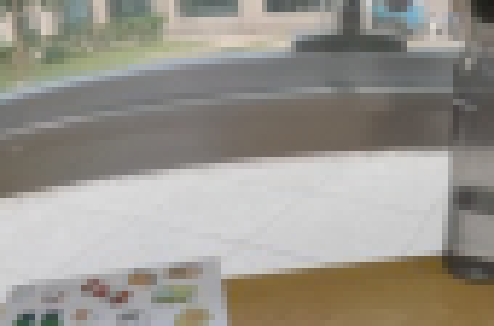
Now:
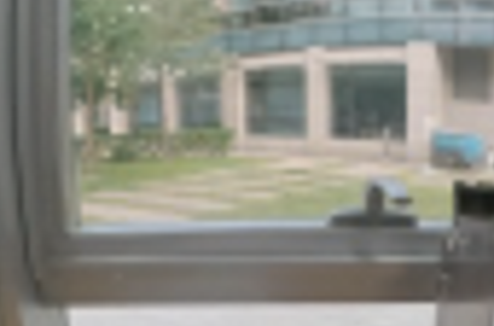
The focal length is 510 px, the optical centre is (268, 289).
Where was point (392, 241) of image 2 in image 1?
[377, 69]
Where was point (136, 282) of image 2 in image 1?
[40, 158]
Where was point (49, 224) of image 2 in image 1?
out of view
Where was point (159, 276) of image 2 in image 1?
[69, 144]
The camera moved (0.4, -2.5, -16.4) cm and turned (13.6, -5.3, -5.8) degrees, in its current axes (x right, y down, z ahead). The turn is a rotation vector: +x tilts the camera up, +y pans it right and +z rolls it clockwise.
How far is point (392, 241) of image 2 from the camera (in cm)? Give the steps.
In image 1: (377, 69)
Lens distortion: too large to triangulate
Depth ≈ 63.5 cm
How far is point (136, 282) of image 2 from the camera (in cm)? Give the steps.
In image 1: (40, 158)
Lens distortion: too large to triangulate
Depth ≈ 63.6 cm
